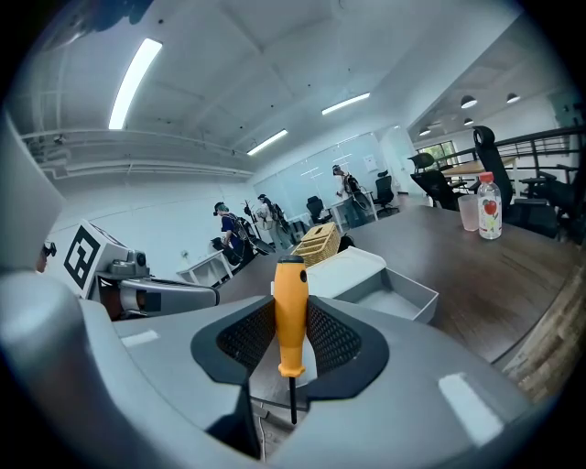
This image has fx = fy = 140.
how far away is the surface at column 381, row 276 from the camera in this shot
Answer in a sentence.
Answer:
Seen from the camera, the surface at column 381, row 276 lies at a depth of 0.252 metres.
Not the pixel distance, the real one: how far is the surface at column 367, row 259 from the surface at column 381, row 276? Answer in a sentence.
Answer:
In the real scene, the surface at column 367, row 259 and the surface at column 381, row 276 are separated by 0.046 metres, point to point.
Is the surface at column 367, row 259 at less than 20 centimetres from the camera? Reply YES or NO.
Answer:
NO.
